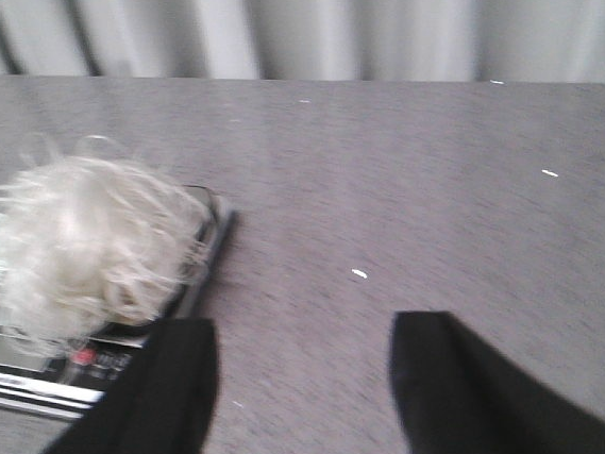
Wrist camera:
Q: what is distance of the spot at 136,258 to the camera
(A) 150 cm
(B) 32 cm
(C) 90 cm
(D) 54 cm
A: (B) 32 cm
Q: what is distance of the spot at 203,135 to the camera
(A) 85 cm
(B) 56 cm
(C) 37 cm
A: (B) 56 cm
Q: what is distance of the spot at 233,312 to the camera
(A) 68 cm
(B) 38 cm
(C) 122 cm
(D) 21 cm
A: (B) 38 cm
